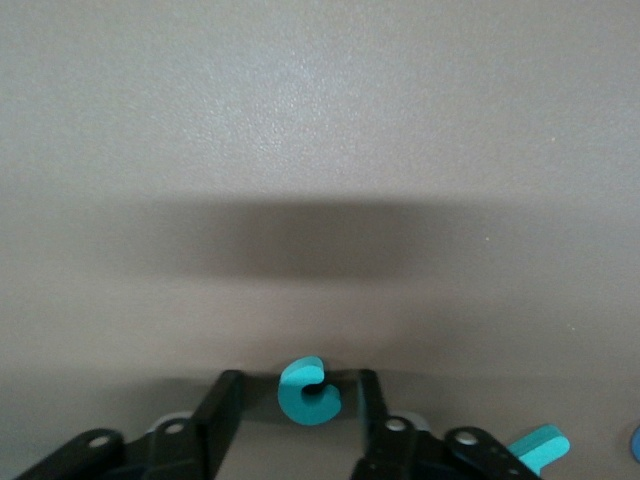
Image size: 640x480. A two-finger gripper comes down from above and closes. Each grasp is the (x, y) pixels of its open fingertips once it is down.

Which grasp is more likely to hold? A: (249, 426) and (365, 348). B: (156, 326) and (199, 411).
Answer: A

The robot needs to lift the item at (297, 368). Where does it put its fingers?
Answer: [[252, 388], [367, 392]]

